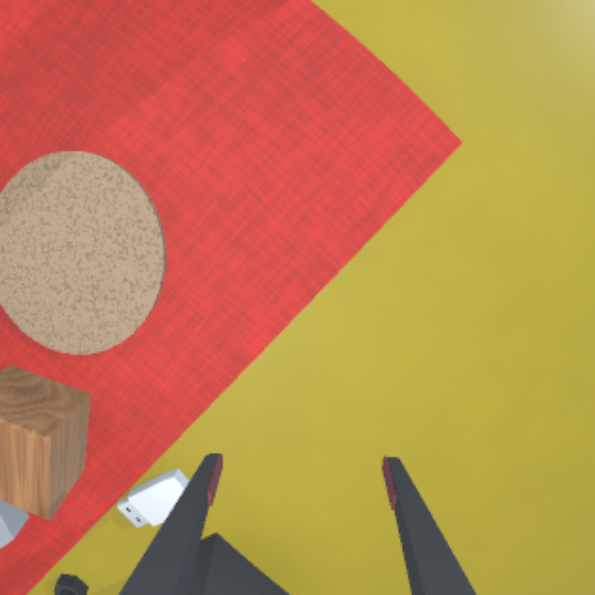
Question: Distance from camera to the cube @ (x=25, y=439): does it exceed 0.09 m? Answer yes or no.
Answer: yes

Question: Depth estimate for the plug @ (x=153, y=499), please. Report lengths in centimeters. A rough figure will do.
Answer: The depth is 19 cm.

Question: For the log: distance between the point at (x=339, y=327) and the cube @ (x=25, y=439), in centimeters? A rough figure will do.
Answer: It's about 13 cm.

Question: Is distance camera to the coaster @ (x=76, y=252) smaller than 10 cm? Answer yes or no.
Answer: no

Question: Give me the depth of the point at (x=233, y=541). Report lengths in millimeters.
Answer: 209 mm or so.

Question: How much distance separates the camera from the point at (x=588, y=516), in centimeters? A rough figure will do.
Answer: 21 cm or so.

